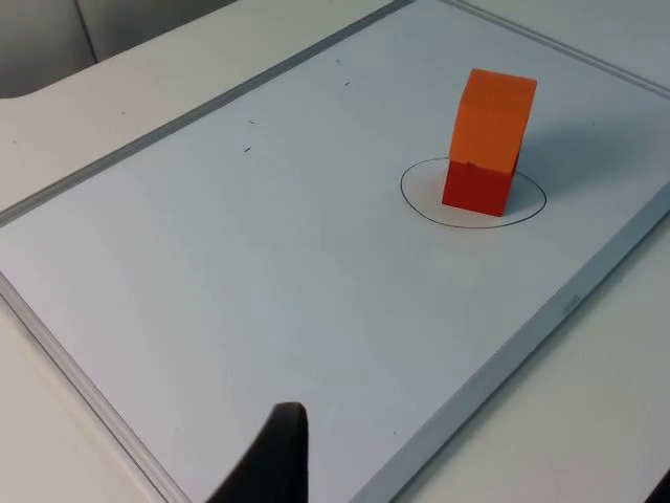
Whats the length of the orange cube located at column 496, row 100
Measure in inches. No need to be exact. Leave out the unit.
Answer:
4
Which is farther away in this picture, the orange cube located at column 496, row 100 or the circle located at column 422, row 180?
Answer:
circle
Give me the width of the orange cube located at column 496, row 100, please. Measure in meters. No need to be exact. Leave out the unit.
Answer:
0.05
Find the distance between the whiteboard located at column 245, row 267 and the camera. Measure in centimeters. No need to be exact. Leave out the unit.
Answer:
50
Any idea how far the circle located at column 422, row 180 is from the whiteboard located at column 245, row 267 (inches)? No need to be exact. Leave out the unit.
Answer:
7
